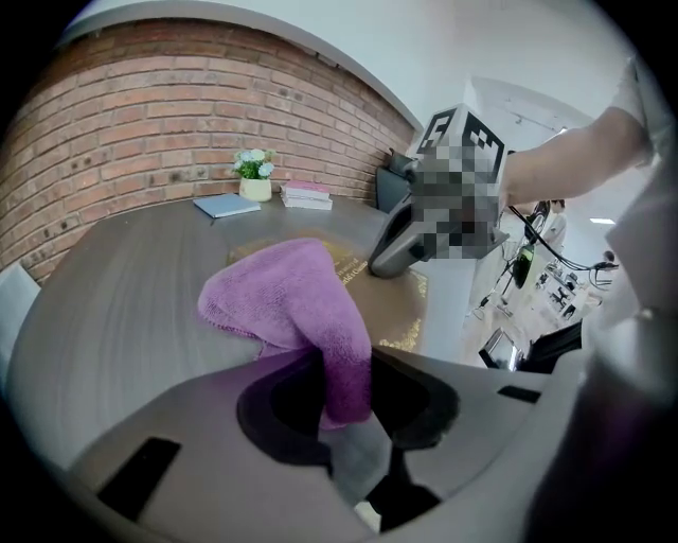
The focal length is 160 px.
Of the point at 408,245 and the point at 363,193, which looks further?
the point at 363,193

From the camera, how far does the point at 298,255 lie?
0.328ft

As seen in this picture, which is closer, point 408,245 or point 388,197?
point 408,245

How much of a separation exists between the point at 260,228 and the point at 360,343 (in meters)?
0.344

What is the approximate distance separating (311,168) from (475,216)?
801 millimetres

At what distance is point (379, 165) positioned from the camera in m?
1.033

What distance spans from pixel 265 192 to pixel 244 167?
4.46 inches

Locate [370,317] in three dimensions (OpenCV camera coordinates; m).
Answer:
(0.024, 0.042, 0.132)

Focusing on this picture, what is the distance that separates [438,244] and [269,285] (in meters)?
0.152

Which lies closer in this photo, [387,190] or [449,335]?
[449,335]

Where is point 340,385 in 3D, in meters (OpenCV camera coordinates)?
(-0.001, 0.064, 0.076)

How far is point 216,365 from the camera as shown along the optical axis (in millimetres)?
102

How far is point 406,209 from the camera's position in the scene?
18.1 cm

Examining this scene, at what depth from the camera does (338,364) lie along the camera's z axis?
78 mm

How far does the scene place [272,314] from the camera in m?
0.096

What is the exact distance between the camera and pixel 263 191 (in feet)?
1.627

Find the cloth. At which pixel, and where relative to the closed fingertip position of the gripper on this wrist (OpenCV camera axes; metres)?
[286, 302], offset (-0.042, -0.033, -0.016)

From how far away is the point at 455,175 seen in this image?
0.111 metres
